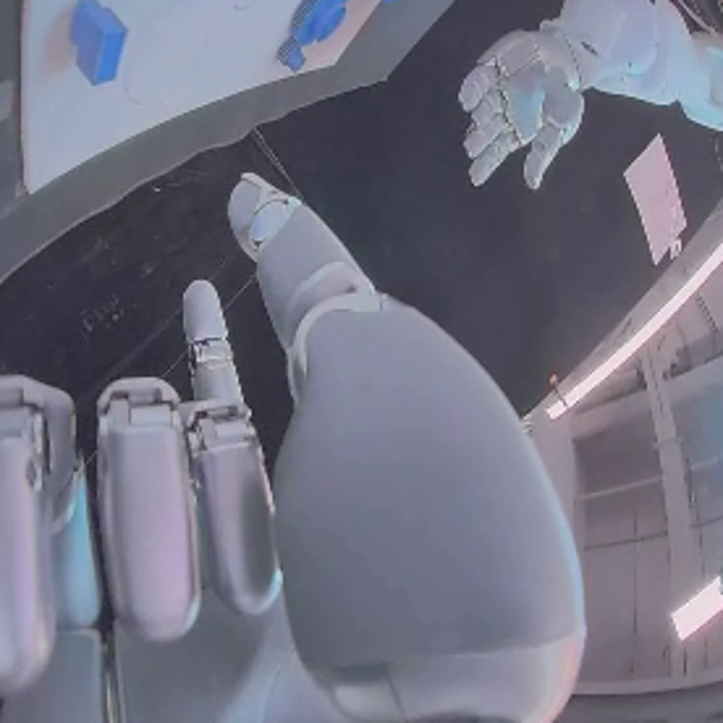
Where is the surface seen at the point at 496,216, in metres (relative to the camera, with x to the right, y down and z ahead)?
(0.441, -0.368, 1.074)

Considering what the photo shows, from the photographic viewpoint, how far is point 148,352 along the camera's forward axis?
25.97 inches

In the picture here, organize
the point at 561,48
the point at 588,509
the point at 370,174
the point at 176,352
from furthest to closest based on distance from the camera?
the point at 588,509 → the point at 370,174 → the point at 176,352 → the point at 561,48

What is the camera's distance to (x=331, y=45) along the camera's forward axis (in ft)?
1.16

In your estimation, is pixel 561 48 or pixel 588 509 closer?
pixel 561 48

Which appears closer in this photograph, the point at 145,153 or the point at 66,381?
the point at 145,153

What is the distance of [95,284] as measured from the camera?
22.45 inches

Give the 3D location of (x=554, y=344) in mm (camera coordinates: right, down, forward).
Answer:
(700, -48, 1200)

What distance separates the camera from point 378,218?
3.605 ft

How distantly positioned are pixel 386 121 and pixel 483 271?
48.8 centimetres

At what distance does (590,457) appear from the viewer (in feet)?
9.61

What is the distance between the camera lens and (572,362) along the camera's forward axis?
121.8 cm

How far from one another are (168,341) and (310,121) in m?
0.70

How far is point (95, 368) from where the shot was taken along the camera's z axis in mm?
569

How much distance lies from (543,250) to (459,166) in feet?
1.18

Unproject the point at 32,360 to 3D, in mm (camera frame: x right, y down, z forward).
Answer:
(-600, -2, 466)

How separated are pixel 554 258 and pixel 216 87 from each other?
1.17m

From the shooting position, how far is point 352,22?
0.34 m

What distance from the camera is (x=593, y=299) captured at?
3.732ft

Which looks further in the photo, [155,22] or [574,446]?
[574,446]

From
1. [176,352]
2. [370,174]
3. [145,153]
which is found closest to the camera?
[145,153]

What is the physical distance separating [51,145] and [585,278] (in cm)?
138.2

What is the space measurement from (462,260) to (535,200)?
0.29 m
